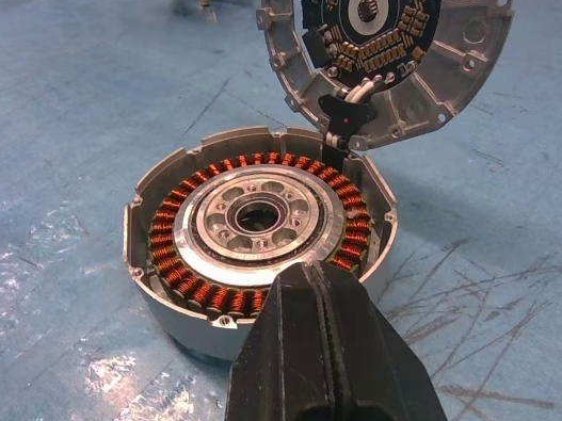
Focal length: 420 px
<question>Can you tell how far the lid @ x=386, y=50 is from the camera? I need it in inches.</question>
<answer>5.8 inches.</answer>
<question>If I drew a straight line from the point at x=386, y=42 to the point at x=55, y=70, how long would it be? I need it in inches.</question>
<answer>10.3 inches.</answer>
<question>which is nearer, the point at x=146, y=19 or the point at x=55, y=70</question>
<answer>The point at x=55, y=70.</answer>
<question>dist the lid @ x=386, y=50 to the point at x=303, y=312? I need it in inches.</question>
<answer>4.2 inches.</answer>
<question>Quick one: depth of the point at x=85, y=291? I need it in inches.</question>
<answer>6.4 inches.</answer>
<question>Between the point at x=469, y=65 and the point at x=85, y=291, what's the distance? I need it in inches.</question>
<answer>6.2 inches.</answer>
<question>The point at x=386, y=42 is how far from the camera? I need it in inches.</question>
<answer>5.7 inches.</answer>
